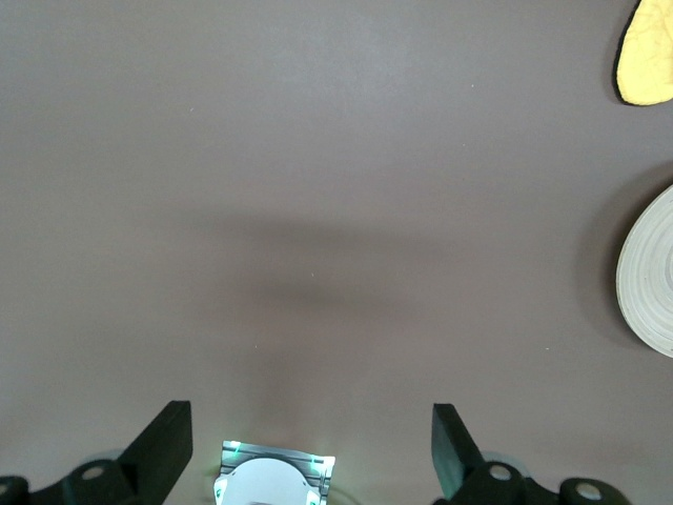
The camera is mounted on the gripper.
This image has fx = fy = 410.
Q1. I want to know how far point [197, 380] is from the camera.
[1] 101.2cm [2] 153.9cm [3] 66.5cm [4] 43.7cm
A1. 3

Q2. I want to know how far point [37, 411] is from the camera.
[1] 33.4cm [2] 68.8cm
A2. 2

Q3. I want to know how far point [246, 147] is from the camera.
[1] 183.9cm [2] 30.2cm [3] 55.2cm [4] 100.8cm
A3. 3

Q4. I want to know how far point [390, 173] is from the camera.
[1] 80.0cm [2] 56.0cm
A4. 2

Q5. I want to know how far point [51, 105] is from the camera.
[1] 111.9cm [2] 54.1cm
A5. 2

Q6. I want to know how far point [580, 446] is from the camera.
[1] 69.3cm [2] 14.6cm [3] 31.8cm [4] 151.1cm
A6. 1

